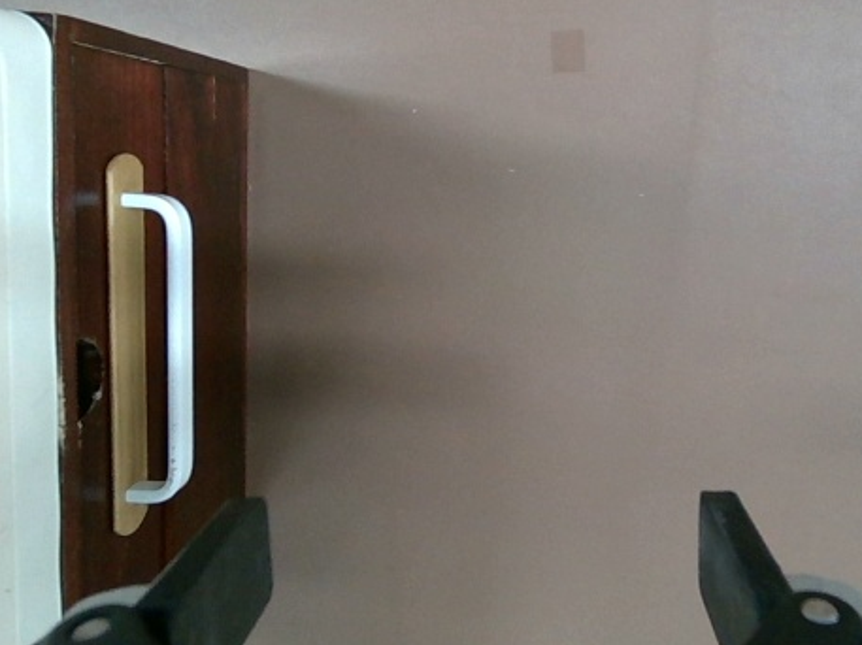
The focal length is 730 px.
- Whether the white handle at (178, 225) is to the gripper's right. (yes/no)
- No
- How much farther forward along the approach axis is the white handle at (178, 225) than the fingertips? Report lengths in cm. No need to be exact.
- 23 centimeters
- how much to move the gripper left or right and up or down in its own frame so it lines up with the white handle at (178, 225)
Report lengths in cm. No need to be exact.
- Left: 17 centimeters / up: 2 centimeters
